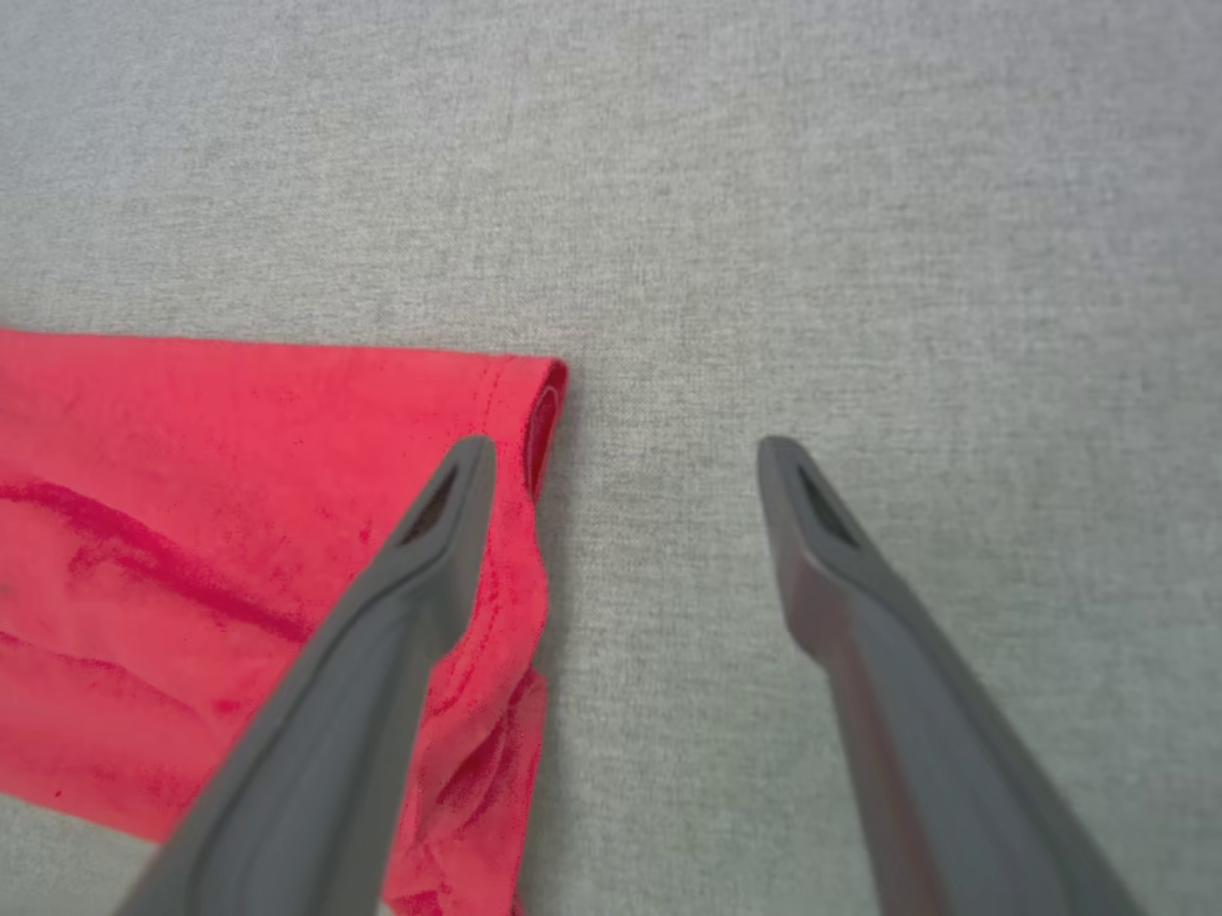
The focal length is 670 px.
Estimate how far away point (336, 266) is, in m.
0.19
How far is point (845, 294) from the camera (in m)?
0.15
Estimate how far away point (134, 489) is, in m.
0.18
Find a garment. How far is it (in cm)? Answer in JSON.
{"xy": [85, 478], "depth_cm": 18.5}
